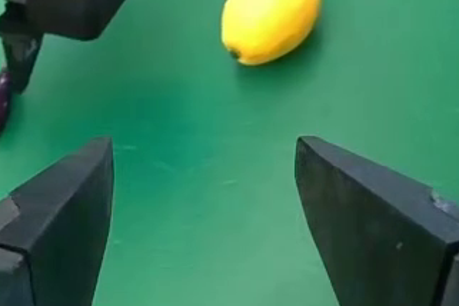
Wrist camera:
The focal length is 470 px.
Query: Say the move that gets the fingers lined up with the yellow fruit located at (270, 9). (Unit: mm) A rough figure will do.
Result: 50 millimeters to the right; 7 millimeters up.
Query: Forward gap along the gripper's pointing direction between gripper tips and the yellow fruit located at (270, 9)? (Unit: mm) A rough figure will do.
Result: 162 millimeters.
